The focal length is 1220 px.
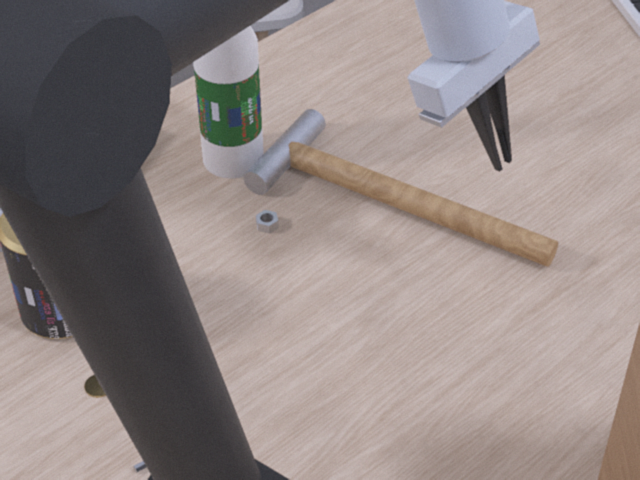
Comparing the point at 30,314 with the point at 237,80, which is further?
the point at 237,80

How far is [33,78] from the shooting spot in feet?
1.321

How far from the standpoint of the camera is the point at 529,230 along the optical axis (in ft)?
3.611

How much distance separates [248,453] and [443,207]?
1.523 feet

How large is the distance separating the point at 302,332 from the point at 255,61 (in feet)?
0.833

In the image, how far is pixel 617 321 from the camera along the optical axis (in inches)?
41.49

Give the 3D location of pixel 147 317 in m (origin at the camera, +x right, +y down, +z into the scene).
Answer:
(-0.077, 0.035, 0.546)

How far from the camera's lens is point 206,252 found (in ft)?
3.664

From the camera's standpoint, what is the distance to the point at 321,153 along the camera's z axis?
1175mm

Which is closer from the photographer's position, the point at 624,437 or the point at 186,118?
the point at 624,437

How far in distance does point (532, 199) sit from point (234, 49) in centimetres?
31.7

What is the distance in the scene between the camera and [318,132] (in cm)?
121.6

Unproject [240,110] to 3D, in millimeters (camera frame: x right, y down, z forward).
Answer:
(-74, -120, 1132)

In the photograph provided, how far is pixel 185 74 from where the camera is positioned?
105.68 inches

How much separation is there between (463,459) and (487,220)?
24.6cm

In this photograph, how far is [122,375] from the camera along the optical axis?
0.578 metres

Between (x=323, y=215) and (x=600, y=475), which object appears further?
(x=323, y=215)
